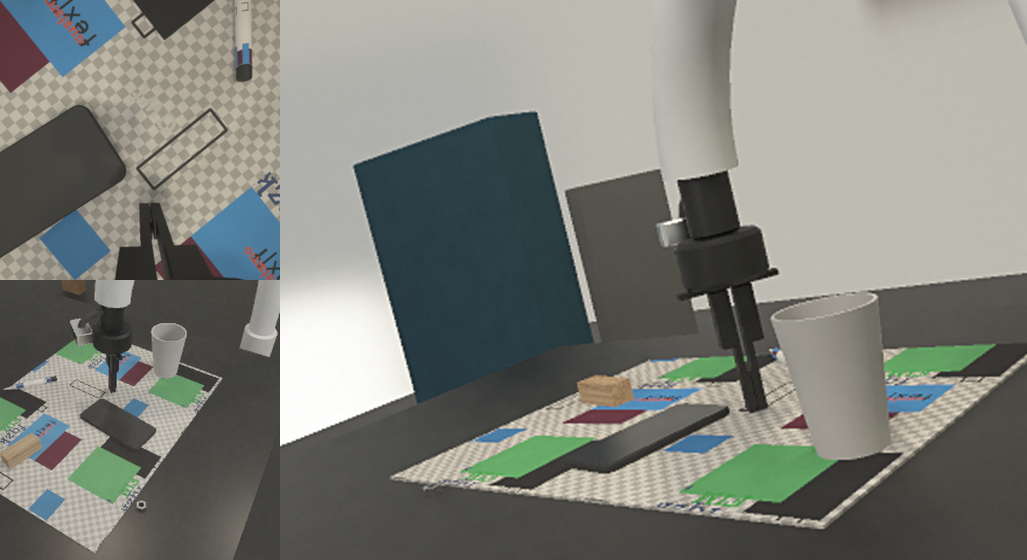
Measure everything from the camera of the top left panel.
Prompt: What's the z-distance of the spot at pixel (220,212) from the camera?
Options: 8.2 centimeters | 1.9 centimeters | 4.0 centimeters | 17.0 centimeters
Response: 17.0 centimeters

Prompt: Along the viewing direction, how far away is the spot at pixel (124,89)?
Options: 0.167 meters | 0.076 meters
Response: 0.167 meters

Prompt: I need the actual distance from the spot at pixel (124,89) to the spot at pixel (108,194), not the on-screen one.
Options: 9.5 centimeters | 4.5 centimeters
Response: 9.5 centimeters

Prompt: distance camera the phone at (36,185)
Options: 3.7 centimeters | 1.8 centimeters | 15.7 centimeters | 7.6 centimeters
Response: 15.7 centimeters

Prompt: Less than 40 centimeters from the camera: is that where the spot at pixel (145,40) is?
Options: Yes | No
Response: Yes

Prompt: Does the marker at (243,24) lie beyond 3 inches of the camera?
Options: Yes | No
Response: Yes

